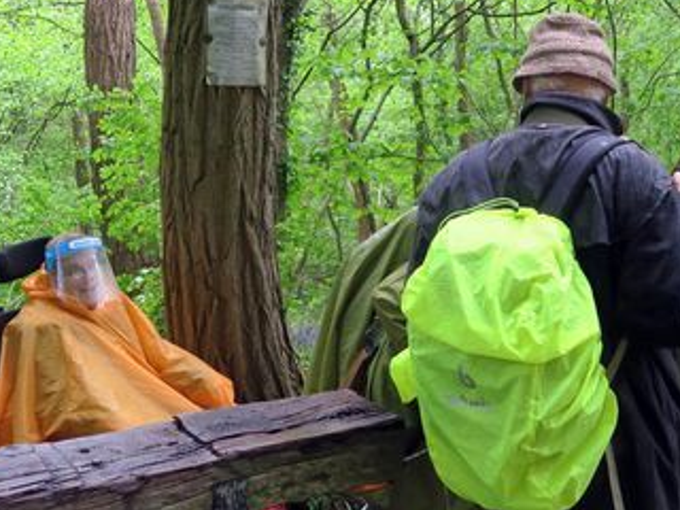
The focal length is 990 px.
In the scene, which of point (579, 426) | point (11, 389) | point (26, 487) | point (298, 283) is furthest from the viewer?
point (298, 283)

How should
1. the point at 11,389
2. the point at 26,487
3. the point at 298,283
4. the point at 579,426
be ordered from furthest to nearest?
the point at 298,283
the point at 11,389
the point at 26,487
the point at 579,426

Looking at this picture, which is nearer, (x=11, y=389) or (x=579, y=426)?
(x=579, y=426)

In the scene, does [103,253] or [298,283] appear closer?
[103,253]

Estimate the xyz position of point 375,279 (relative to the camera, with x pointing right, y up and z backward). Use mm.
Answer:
(122, -83, -3486)

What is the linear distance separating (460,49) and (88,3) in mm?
3931

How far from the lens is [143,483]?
2888mm

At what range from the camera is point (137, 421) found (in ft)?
13.2

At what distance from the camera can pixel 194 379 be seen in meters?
4.28

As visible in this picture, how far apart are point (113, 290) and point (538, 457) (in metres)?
2.69

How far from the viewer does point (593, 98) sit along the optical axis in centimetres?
262

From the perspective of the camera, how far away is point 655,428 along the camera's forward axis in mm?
2464

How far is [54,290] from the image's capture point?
4312 millimetres

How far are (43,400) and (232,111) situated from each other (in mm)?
1423

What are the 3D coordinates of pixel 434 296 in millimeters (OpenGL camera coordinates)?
(215, -92, -2270)

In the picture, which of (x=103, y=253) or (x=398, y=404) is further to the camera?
(x=103, y=253)

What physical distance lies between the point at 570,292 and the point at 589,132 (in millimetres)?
491

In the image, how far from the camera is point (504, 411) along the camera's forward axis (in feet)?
7.20

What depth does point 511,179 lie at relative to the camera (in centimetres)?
249

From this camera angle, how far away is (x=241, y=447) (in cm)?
309

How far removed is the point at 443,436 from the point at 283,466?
933 millimetres

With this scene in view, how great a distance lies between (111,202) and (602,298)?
6.05 meters

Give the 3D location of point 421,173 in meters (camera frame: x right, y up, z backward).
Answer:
(0.67, 0.67, -8.05)
